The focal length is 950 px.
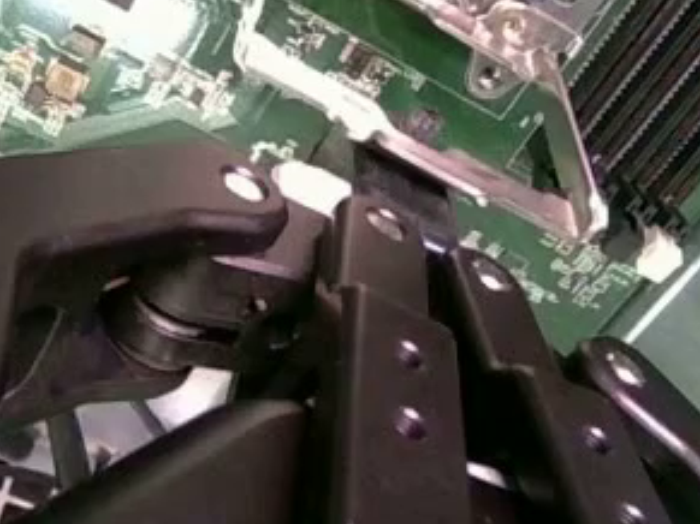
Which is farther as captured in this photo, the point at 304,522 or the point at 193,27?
the point at 193,27

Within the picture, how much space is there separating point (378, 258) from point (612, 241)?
0.102 metres

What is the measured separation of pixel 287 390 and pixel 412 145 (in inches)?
2.56

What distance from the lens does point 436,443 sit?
0.083 meters

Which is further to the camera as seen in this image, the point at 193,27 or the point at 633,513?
the point at 193,27

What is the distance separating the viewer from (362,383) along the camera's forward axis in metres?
0.086

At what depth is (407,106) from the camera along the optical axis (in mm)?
203

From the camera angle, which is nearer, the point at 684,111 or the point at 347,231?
the point at 347,231

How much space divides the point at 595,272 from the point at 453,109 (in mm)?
56

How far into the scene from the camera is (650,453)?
0.112 m

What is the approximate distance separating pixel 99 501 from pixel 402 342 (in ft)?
0.120

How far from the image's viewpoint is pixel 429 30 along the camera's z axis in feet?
0.636

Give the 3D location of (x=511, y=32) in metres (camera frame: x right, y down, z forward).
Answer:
(0.032, -0.046, 0.189)

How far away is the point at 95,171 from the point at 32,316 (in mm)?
16

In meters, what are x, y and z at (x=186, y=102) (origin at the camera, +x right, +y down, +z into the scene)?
(-0.035, -0.034, 0.199)

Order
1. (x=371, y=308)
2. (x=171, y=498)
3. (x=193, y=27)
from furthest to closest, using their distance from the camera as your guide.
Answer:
(x=193, y=27)
(x=371, y=308)
(x=171, y=498)

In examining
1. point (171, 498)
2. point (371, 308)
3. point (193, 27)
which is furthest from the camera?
point (193, 27)

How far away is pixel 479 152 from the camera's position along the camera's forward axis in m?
0.210

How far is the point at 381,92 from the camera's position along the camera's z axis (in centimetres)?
20.1

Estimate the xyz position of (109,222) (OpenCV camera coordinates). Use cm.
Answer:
(-2.4, -0.4, 9.4)

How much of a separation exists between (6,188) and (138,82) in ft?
0.366

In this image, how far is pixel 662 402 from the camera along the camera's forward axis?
11.9 cm

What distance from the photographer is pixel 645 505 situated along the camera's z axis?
90 mm
